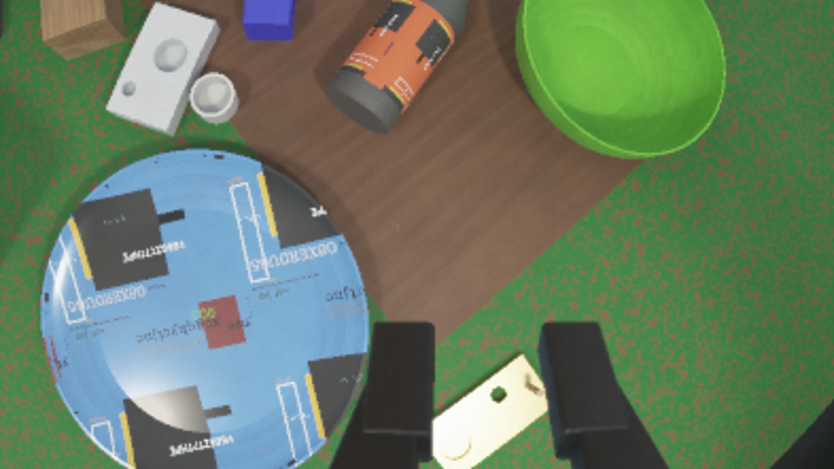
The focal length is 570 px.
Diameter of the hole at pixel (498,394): 0.012 m
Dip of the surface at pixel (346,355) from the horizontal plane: 29°
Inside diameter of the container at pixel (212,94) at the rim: 0.026 m
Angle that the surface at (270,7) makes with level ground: 0°
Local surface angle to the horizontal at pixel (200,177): 25°
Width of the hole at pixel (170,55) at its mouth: 0.025 m
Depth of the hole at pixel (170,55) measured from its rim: 0.014 m
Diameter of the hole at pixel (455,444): 0.024 m
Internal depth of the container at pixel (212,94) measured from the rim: 0.016 m
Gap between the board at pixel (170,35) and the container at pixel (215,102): 0.006 m
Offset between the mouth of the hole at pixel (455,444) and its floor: 0.005 m
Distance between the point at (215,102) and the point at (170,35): 0.059 m
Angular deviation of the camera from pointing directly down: 9°
